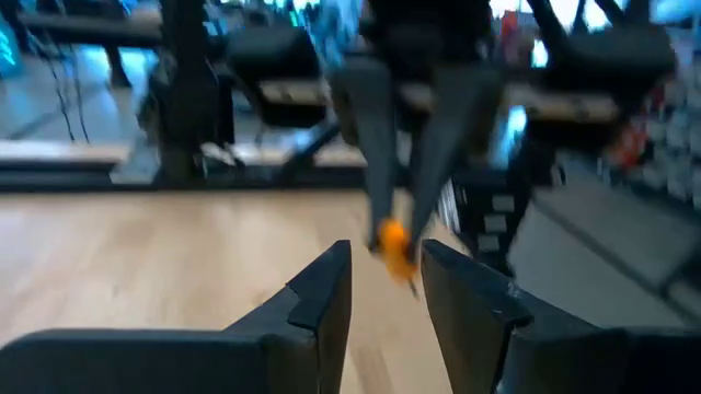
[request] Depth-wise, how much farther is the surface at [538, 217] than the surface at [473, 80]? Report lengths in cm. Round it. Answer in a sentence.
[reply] The additional distance from the camera to the surface at [538, 217], beyond the surface at [473, 80], is 216 centimetres.
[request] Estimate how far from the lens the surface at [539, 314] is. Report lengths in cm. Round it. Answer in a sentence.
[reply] Measured from the camera, the surface at [539, 314] is 6 centimetres away.
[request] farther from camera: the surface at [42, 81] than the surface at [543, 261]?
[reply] yes
